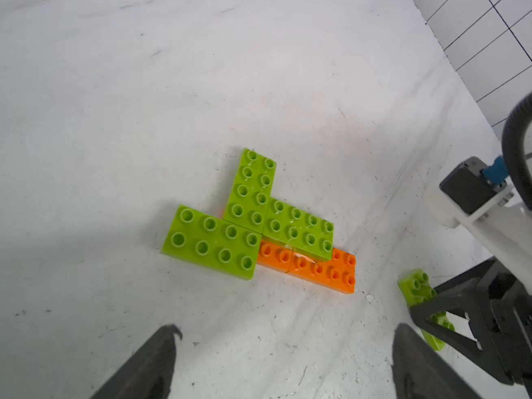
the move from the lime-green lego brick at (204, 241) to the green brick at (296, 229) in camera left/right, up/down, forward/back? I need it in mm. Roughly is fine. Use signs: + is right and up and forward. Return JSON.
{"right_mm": 64, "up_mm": 1, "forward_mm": 37}
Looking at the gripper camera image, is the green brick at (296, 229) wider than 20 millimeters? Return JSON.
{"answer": true}
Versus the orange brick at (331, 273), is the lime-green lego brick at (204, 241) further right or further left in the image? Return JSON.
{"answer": "left"}
